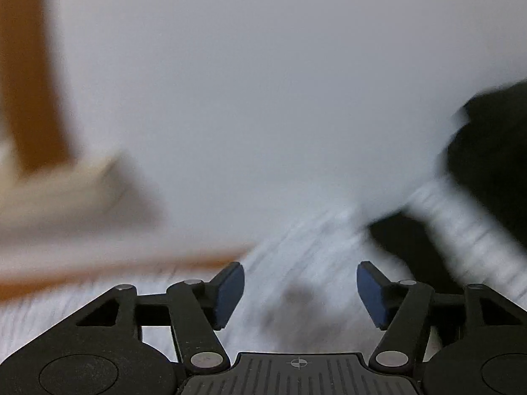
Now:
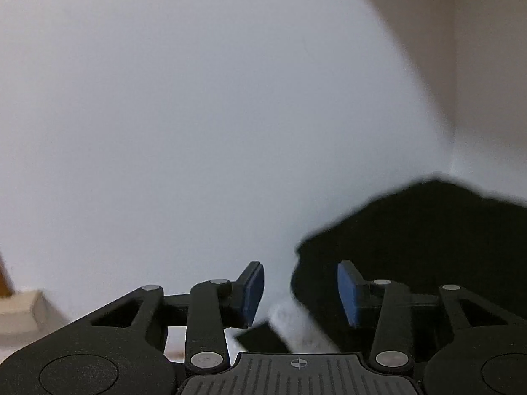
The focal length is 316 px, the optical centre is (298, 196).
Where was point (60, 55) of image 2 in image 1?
out of view
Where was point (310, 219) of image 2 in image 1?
[463, 78]
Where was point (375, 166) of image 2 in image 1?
[519, 40]
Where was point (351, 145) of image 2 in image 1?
[499, 11]
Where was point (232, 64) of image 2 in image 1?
out of view
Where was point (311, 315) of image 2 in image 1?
[471, 180]
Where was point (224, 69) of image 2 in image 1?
out of view
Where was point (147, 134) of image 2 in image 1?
out of view
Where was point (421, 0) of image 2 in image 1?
out of view
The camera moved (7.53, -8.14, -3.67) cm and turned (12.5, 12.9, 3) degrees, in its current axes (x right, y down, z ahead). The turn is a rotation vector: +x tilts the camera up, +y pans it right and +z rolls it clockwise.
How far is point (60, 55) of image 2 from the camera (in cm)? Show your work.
In image 1: out of view, so can't triangulate
Depth by eye ≈ 18.9 cm
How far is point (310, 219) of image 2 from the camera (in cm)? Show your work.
In image 1: (463, 78)
Lens distortion: too large to triangulate
Depth by eye ≈ 33.8 cm
